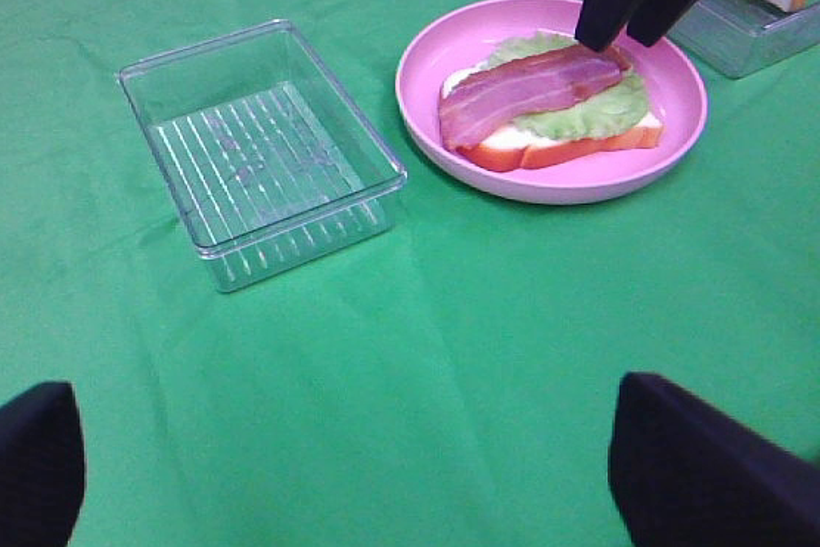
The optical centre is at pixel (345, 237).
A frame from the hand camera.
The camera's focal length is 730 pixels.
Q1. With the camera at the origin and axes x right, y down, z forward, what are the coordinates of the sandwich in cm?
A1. (13.9, -9.3, 49.8)

